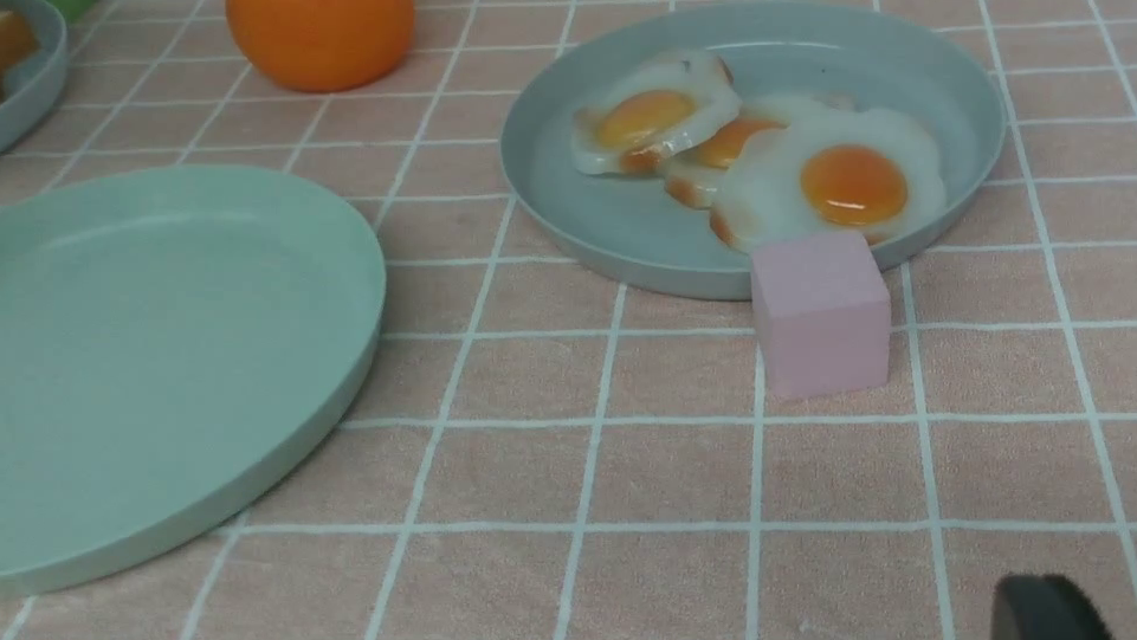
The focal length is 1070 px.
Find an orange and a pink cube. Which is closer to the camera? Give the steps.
Orange: at (321, 1), depth ~ 43.3 cm
Pink cube: at (820, 295), depth ~ 30.1 cm
Depths: 30.1 < 43.3
Closer: pink cube
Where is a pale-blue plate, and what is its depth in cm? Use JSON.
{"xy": [162, 295], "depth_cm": 37.6}
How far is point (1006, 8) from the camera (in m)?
0.48
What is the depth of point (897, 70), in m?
0.45
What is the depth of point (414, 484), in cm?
30.7
